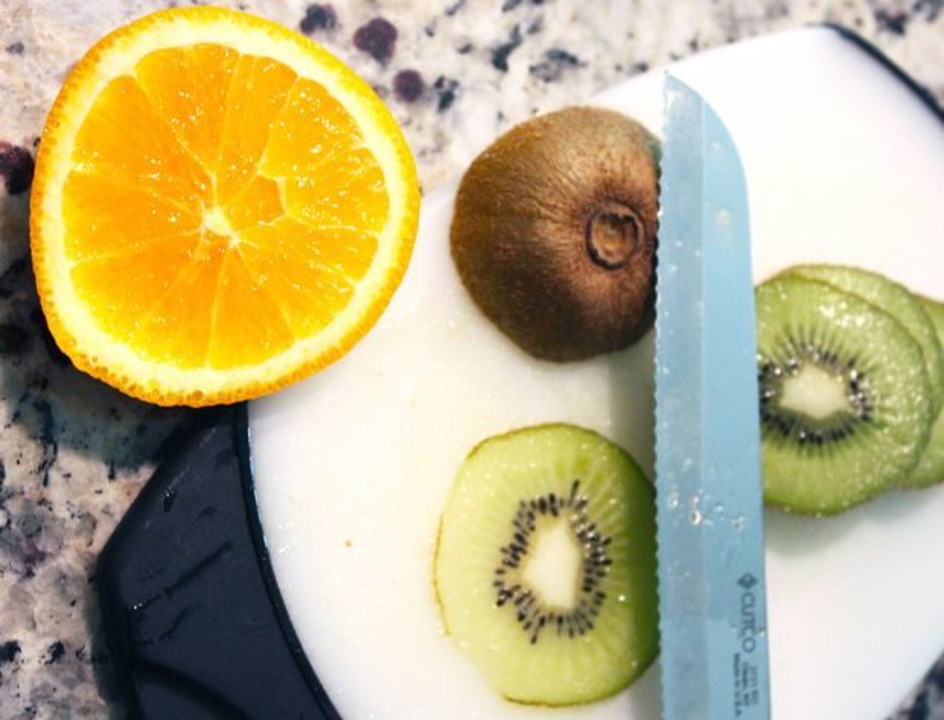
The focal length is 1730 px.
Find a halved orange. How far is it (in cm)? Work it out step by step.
Pixel: (216, 209)
Edge pixels: (134, 395), (293, 32)
Size in the image = √((293 - 134)² + (395 - 32)²) = 396 px
True size ≈ 7.2 cm
Distance = focal length · true size / size in the image = 1730 · 7.2 / 396 = 31.5 cm
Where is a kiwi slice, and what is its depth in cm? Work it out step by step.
Pixel: (551, 565)
Edge pixels: (536, 428), (567, 702)
Size in the image = √((567 - 536)² + (702 - 428)²) = 276 px
True size ≈ 5.3 cm
Distance = focal length · true size / size in the image = 1730 · 5.3 / 276 = 33.2 cm
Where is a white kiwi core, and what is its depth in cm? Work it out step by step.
Pixel: (554, 565)
Edge pixels: (553, 518), (556, 609)
Size in the image = √((556 - 553)² + (609 - 518)²) = 91 px
True size ≈ 1.8 cm
Distance = focal length · true size / size in the image = 1730 · 1.8 / 91 = 34.2 cm
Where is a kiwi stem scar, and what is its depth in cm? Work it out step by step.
Pixel: (614, 235)
Edge pixels: (605, 268), (620, 203)
Size in the image = √((620 - 605)² + (268 - 203)²) = 67 px
True size ≈ 1.2 cm
Distance = focal length · true size / size in the image = 1730 · 1.2 / 67 = 31.0 cm
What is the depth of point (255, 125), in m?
0.318
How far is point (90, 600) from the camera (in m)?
0.337
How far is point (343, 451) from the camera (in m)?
0.338
